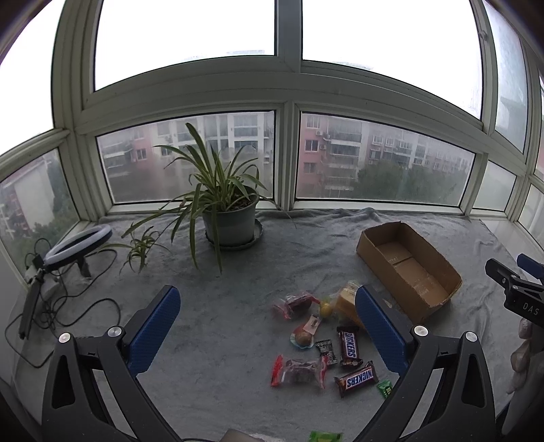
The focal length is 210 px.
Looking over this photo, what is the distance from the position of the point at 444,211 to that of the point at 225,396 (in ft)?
3.21

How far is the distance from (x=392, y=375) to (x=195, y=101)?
2.330 feet

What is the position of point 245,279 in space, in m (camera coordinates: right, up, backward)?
(-0.047, -0.112, -0.426)

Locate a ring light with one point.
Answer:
[80,243]

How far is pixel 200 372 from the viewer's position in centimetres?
25.6

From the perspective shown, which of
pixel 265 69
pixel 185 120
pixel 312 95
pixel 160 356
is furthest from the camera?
pixel 185 120

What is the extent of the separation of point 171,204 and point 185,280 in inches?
13.37

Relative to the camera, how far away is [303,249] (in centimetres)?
50.6

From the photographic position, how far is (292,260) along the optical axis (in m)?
0.48

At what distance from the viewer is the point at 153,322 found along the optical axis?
0.08 meters

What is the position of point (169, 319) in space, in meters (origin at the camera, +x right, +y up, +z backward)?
(-0.052, -0.048, -0.093)

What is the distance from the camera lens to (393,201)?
0.68 m

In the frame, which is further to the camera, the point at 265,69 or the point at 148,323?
the point at 265,69

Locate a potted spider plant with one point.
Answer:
(228, 211)

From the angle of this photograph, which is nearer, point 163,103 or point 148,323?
point 148,323

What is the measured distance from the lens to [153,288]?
15.37 inches

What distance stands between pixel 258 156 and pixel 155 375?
59.2 cm

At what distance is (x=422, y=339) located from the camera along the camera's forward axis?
2.23 inches

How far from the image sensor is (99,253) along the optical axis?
463 mm
